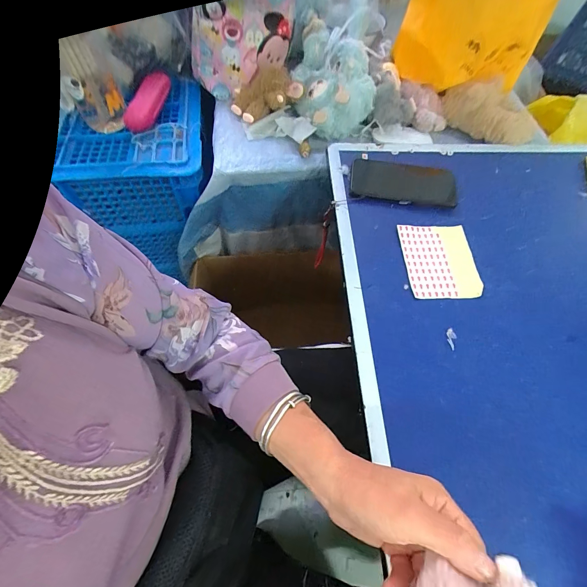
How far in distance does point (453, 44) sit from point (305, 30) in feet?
0.891

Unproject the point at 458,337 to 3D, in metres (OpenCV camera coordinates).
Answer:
(0.205, 0.055, 0.401)

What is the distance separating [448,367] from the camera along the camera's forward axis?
38.5 cm

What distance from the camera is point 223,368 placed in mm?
347

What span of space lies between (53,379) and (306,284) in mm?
746

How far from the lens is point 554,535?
0.307 meters

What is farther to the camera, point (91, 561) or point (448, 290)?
point (448, 290)

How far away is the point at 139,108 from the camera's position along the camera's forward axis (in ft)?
1.954

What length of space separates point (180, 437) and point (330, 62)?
0.647m

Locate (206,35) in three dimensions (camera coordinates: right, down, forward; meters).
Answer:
(-0.146, -0.435, 0.544)

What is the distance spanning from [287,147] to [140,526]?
55.4cm

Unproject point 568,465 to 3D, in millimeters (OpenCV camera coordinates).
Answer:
(285, 178, 335)

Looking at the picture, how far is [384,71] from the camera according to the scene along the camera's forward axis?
1.948ft

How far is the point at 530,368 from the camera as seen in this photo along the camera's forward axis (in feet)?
1.270

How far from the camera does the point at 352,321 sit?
404 millimetres

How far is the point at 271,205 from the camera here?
24.29 inches

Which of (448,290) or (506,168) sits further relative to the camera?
(506,168)

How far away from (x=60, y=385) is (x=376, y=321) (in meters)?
0.326

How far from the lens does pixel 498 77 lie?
25.79 inches

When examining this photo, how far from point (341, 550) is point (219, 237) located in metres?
0.744

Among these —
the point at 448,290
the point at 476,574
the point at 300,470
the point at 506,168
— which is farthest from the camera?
the point at 506,168

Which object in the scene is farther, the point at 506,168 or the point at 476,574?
the point at 506,168

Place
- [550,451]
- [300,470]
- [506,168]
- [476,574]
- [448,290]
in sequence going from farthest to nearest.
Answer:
[506,168]
[448,290]
[550,451]
[300,470]
[476,574]
